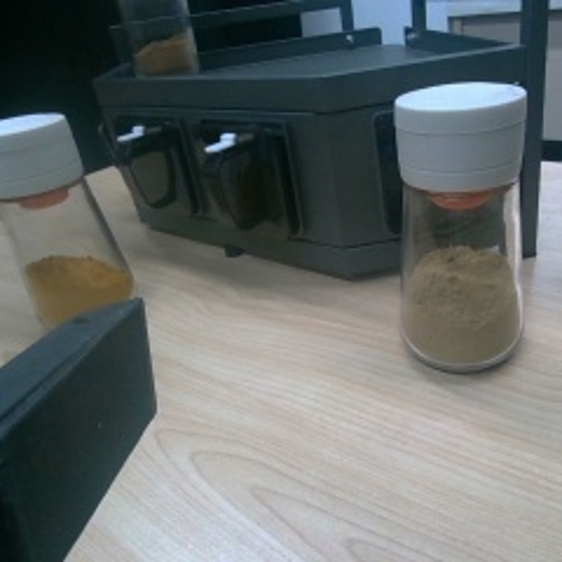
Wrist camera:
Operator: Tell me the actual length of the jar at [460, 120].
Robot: 14.9 centimetres
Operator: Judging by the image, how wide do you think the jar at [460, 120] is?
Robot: 5.8 centimetres
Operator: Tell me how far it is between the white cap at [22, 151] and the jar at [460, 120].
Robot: 25.6 centimetres
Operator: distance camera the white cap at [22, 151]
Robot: 30.1 centimetres
